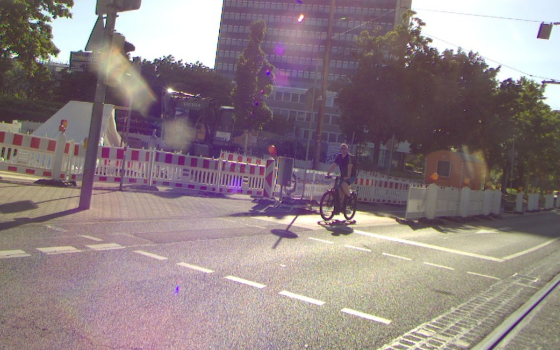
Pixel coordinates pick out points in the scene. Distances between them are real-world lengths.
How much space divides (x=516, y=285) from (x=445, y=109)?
3125cm

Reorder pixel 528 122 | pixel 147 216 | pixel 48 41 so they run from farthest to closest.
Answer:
pixel 528 122 > pixel 48 41 > pixel 147 216

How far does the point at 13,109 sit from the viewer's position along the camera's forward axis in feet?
148

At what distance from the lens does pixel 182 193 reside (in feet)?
45.8

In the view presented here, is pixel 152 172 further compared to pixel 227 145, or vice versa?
pixel 227 145

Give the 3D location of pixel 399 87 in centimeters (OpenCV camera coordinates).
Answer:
(649, -461, 2931)

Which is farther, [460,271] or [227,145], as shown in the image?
[227,145]

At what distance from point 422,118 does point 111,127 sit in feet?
86.0

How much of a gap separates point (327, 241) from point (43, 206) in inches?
197

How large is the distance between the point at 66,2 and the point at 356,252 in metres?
18.9

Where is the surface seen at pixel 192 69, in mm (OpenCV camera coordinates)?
(-9114, -10559, 53921)

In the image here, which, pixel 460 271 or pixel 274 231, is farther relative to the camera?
pixel 274 231

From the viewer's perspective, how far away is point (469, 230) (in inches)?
644

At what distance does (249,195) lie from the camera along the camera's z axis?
17060 mm

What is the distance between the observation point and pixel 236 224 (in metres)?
10.3

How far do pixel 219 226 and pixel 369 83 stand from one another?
900 inches

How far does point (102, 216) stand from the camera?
8879mm

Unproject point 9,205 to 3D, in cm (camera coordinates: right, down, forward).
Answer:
(-440, 48, 835)

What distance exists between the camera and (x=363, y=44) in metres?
30.8

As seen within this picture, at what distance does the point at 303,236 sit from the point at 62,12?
17088mm

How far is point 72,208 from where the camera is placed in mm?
8998

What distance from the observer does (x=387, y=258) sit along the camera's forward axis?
29.2ft

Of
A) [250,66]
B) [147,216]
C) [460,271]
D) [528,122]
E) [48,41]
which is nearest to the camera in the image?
[460,271]
